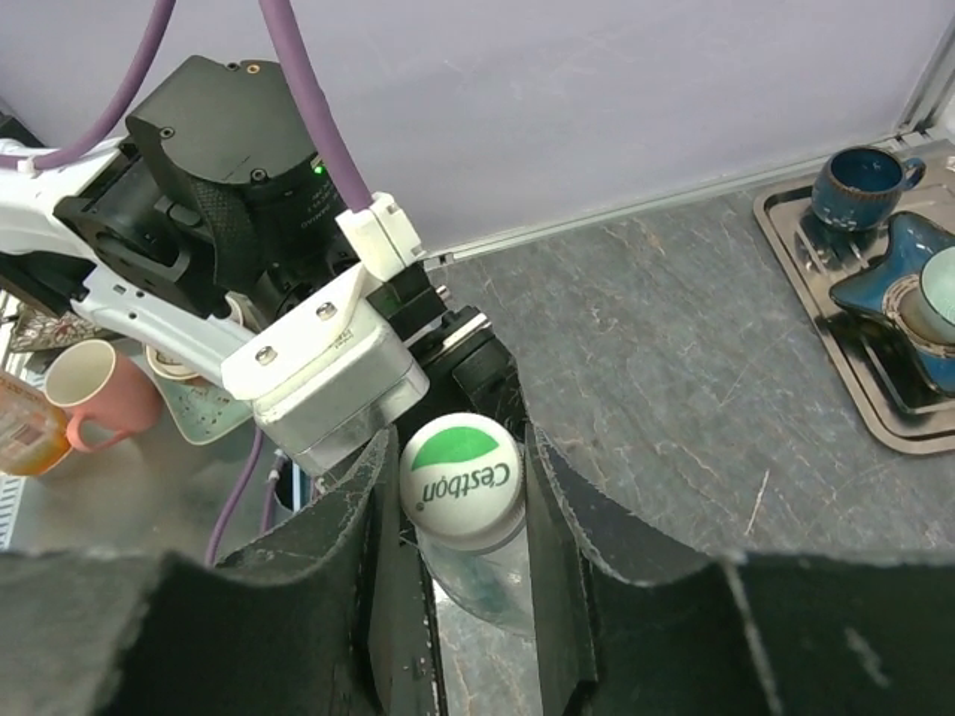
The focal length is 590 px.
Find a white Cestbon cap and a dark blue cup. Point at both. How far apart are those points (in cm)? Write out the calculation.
White Cestbon cap: at (463, 469), depth: about 13.5 cm
Dark blue cup: at (860, 185), depth: about 64.7 cm
Offset in the image plane: about 48.7 cm
Depth offset = 64.7 - 13.5 = 51.2 cm
Distance = sqrt(offset in the image plane^2 + depth offset^2) = sqrt(48.7^2 + 51.2^2) = 70.7 cm
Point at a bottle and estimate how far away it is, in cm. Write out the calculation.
Position in the image: (35, 443)
Opposite edges: (35, 390), (35, 475)
Size in pixels = 475 - 390 = 85 px
True size: about 10.0 cm
Depth = focal length * true size / size in pixels = 590 * 10.0 / 85 = 69.4 cm
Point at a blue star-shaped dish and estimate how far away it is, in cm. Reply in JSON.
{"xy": [887, 291], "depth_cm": 58.9}
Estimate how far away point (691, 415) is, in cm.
58.5
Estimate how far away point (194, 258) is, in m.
0.252
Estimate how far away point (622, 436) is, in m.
0.587
